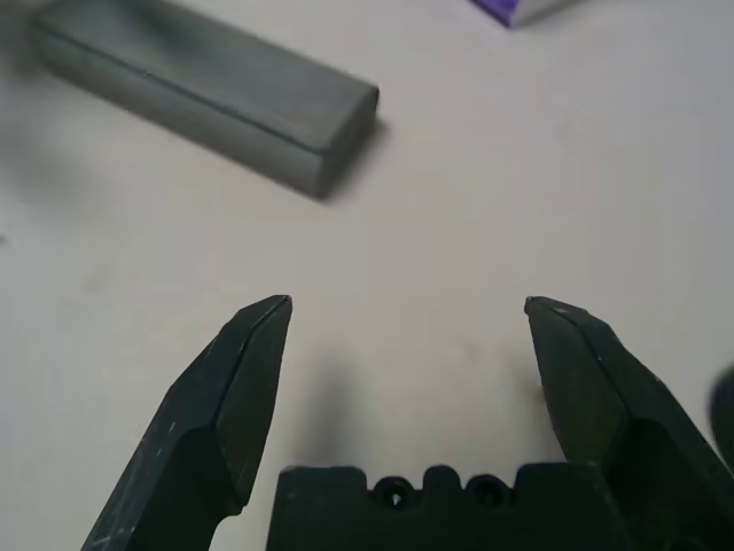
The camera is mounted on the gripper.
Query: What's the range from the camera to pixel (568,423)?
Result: 9.7 cm.
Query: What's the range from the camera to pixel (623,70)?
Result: 26.3 cm.
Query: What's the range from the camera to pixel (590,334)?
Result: 9.7 cm.
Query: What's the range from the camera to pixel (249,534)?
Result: 13.4 cm.
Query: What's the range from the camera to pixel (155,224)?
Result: 18.1 cm.
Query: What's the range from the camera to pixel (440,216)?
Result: 19.9 cm.
